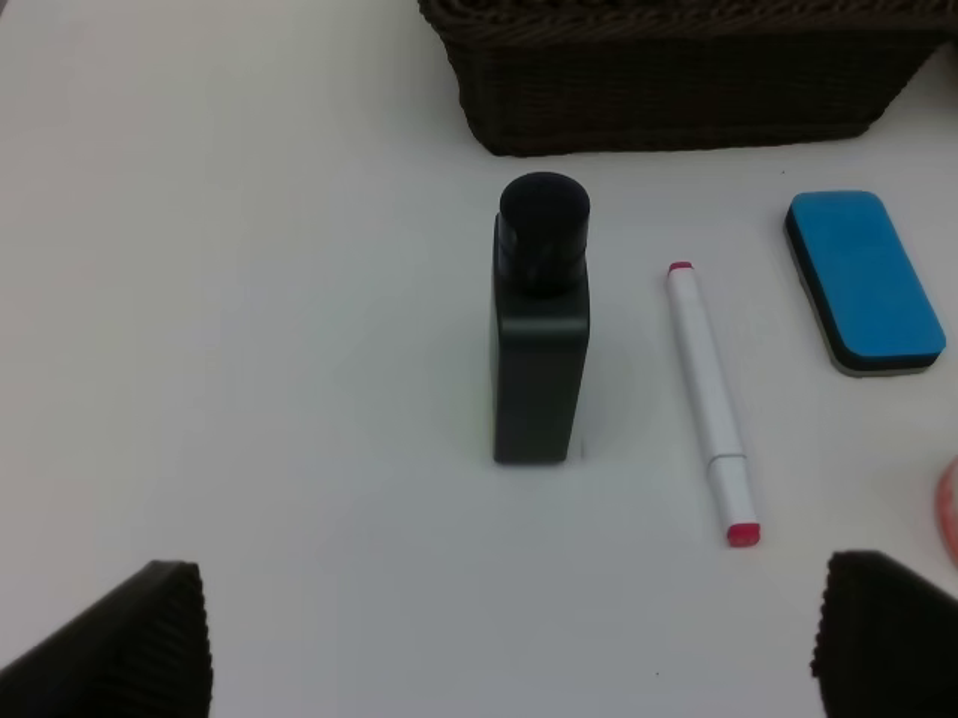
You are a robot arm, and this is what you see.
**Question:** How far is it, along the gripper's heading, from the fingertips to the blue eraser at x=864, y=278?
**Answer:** 13.3 inches

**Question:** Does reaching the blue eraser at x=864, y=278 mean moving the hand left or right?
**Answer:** Right

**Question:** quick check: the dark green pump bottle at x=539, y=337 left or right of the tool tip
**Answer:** Right

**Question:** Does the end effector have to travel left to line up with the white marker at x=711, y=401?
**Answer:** No

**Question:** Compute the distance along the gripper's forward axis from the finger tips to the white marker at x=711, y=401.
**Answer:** 10.9 inches

